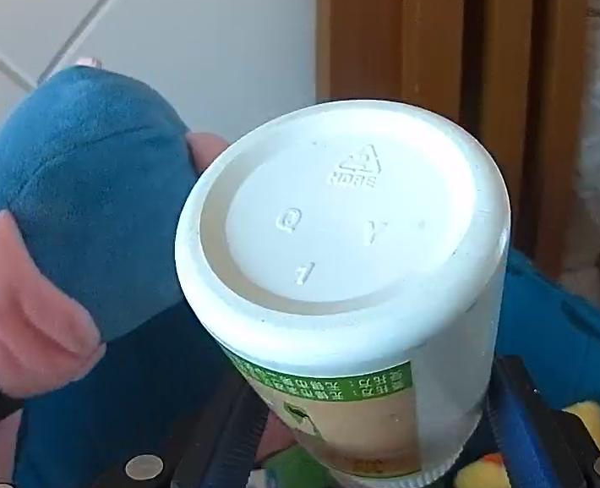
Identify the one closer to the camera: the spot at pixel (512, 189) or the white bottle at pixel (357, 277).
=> white bottle at pixel (357, 277)
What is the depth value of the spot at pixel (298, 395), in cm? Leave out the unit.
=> 8.1
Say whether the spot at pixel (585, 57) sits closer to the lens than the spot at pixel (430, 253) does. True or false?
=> False.
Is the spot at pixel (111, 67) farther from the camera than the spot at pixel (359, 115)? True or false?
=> True.
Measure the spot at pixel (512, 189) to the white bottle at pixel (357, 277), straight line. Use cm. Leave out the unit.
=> 84.4
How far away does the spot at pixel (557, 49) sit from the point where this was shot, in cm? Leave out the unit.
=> 75.7
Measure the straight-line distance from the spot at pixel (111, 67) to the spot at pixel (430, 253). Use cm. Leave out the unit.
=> 73.9
